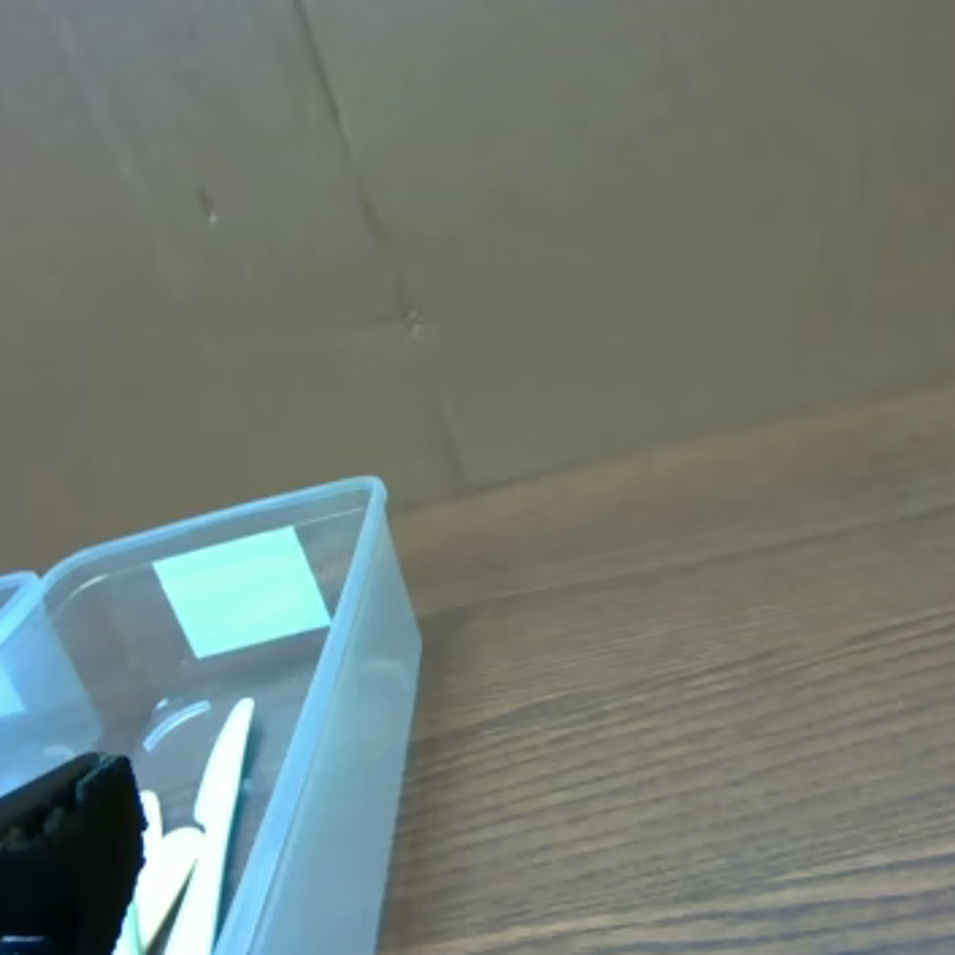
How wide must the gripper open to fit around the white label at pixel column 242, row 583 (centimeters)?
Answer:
Best guess: 8.0 centimeters.
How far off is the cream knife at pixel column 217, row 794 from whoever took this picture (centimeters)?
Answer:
40.7 centimeters, roughly.
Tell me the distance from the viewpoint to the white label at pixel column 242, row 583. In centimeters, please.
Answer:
Estimated at 47.2 centimeters.
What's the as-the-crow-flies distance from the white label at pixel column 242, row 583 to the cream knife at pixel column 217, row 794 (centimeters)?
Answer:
About 11.2 centimeters apart.
